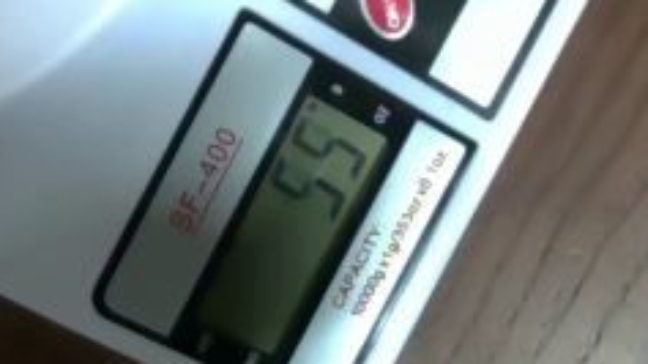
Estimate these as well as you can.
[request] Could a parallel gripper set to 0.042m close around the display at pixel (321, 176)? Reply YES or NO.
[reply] YES
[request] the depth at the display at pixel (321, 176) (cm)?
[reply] Its depth is about 18.5cm.
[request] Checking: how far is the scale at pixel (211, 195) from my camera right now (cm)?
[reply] 18.0cm from the camera.
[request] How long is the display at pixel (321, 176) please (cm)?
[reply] Approximately 5.2cm.
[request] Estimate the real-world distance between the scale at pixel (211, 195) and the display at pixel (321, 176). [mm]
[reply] Just about 22mm.
